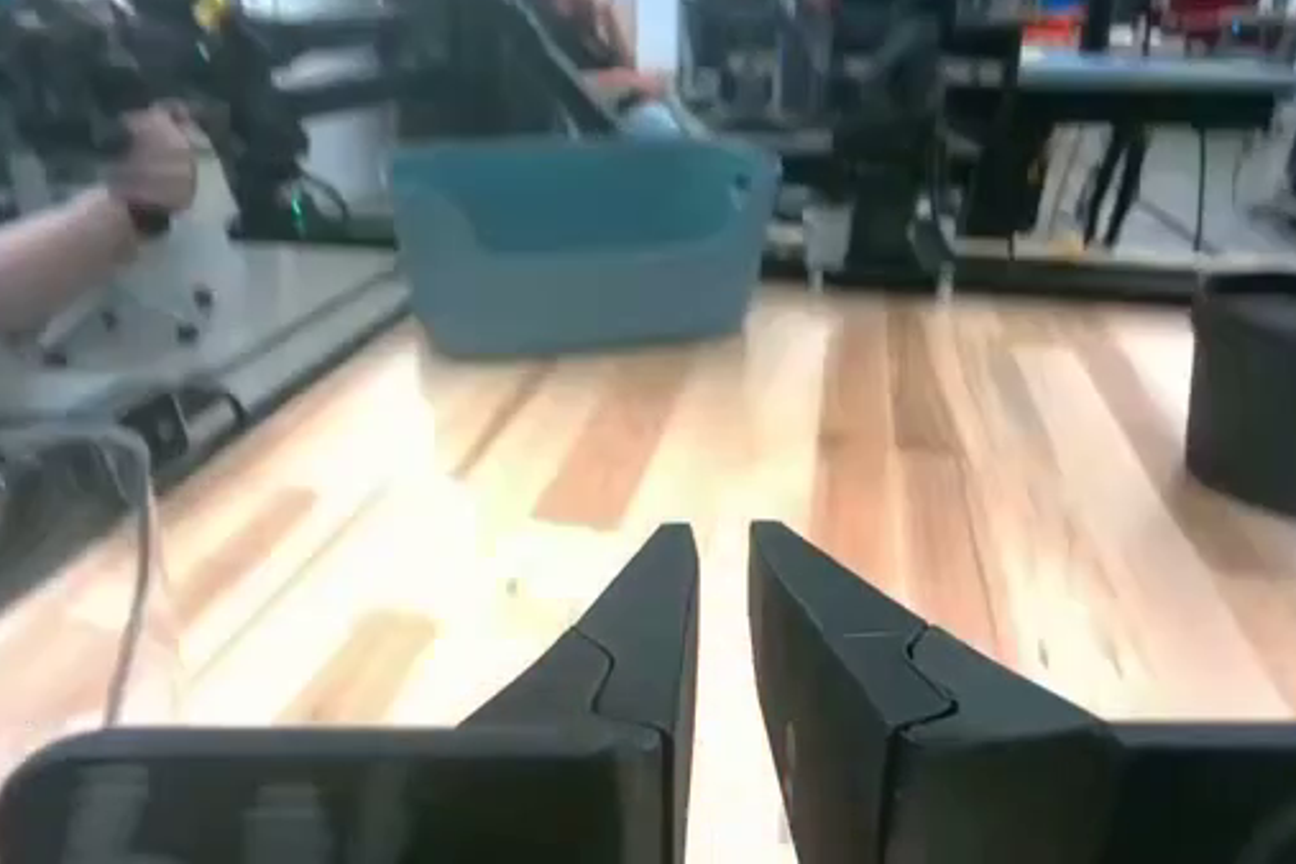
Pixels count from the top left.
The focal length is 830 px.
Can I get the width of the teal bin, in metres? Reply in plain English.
Best guess: 0.247 m.
